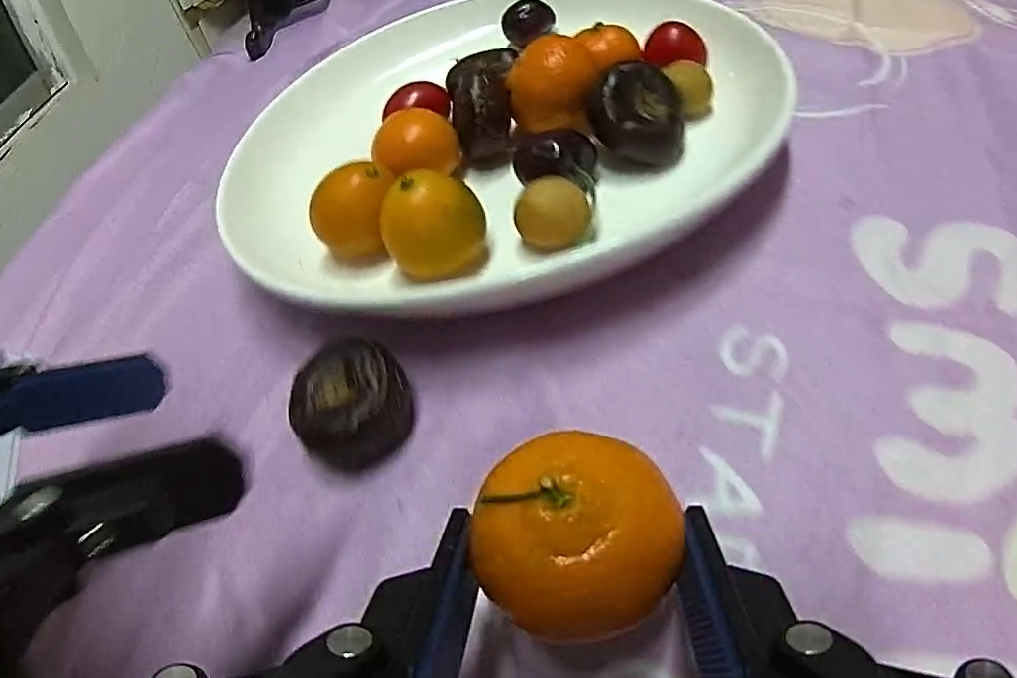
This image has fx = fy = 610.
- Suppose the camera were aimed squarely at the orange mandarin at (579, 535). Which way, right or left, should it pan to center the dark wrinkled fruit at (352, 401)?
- Left
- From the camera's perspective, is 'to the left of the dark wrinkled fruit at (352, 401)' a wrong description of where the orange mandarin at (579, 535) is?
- Yes
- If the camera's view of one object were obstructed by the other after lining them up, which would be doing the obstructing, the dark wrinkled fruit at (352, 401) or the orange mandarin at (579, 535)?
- The orange mandarin
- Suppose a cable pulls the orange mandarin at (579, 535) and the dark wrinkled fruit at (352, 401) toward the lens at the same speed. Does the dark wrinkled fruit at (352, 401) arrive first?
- No
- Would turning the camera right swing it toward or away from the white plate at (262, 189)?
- Away from
